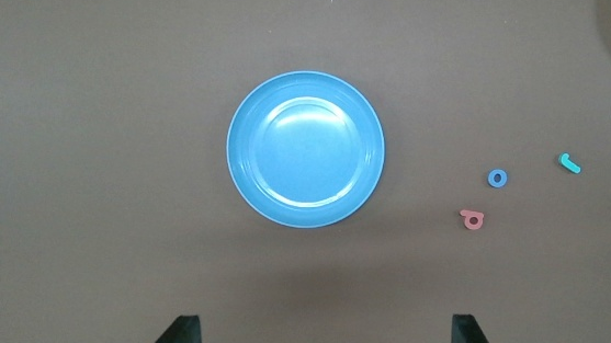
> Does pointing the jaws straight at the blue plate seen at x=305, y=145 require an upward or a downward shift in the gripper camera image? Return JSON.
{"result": "up"}
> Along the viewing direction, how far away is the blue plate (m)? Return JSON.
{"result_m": 0.551}
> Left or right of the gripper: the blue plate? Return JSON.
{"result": "left"}
